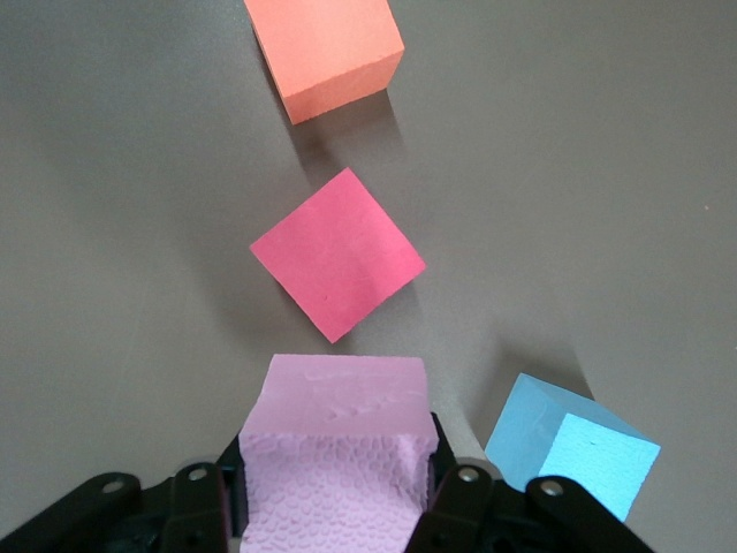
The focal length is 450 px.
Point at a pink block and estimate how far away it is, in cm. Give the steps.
Location: (336, 254)
Opposite edges: (299, 207), (378, 305)
Size in pixels = sqrt((378 - 299)^2 + (305 - 207)^2) = 126 px
Physical size: about 5.9 cm
Distance = focal length * physical size / size in pixels = 450 * 5.9 / 126 = 21.1 cm
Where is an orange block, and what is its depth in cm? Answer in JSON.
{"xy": [334, 52], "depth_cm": 19.8}
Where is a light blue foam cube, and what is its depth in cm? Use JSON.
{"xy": [551, 432], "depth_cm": 23.9}
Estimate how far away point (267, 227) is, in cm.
26.3
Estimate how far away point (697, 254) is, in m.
0.290
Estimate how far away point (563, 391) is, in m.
0.284
